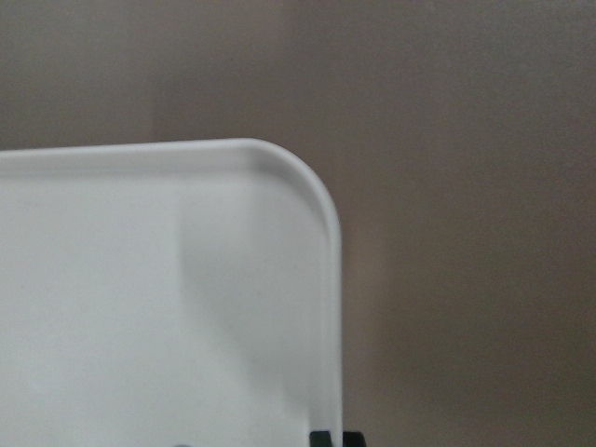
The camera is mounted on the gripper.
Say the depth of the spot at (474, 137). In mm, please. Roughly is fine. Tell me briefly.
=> The camera is 230 millimetres from the spot at (474, 137).
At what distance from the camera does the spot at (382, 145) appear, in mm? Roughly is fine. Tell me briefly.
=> It's 249 millimetres away.
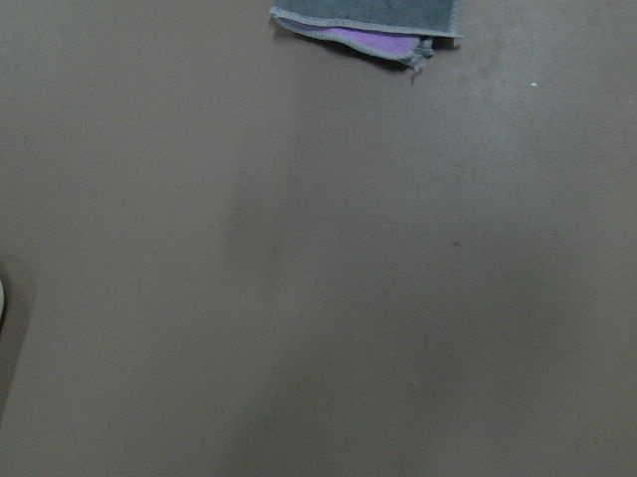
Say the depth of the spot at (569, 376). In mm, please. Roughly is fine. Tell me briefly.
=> The camera is 279 millimetres from the spot at (569, 376).
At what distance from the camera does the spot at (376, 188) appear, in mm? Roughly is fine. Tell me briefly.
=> It's 316 millimetres away.
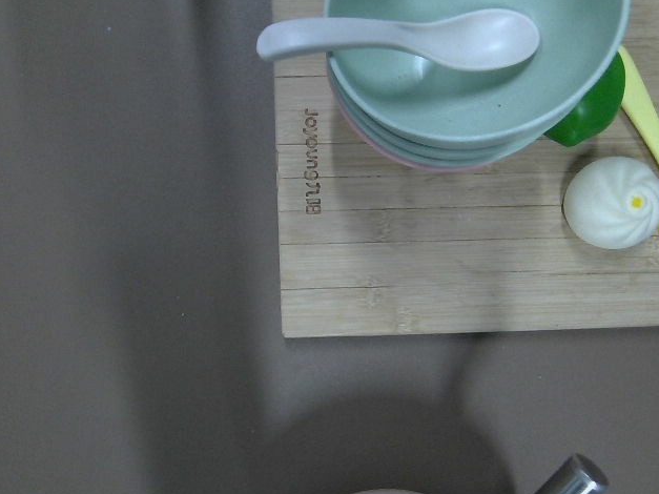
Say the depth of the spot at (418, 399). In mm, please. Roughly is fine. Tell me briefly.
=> The camera is 341 millimetres from the spot at (418, 399).
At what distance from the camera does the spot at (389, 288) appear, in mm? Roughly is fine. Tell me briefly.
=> It's 327 millimetres away.
